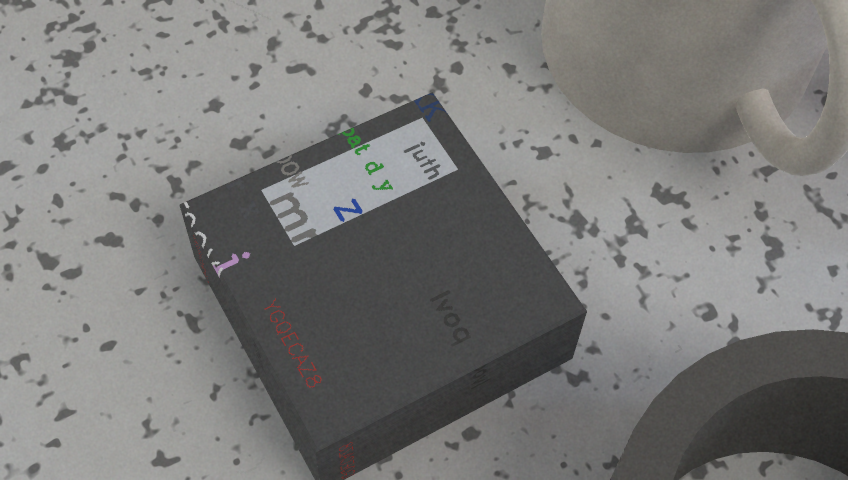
### the depth at pixel (758, 329)?
1: 10.5 centimetres 2: 33.0 centimetres 3: 5.9 centimetres 4: 18.6 centimetres
2

### What distance separates the box @ (381, 286) from the camera?
1: 8.3 centimetres 2: 30.0 centimetres 3: 57.0 centimetres 4: 15.8 centimetres
2

### distance from pixel (326, 235) to pixel (758, 329)?
1: 25.4 centimetres 2: 53.6 centimetres 3: 12.1 centimetres
3

